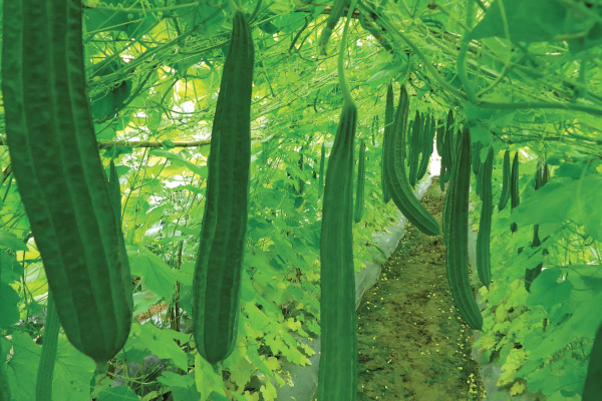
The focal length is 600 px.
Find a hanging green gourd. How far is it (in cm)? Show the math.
Position in the image: (226, 204)
Opposite edges: (211, 363), (241, 14)
Size in the image = √((241 − 211)² + (363 − 14)²) = 350 px
Physical size ≈ 36.7 cm
Distance = focal length × physical size / size in the image = 600 × 36.7 / 350 = 62.9 cm
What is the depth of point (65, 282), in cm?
52.9
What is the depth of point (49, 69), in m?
0.525
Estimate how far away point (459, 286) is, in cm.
91.1
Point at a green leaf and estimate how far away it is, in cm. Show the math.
Position in the image: (159, 343)
Opposite edges: (131, 332), (187, 357)
Size in the image = √((187 − 131)² + (357 − 332)²) = 61 px
Physical size ≈ 11.4 cm
Distance = focal length × physical size / size in the image = 600 × 11.4 / 61 = 112.1 cm
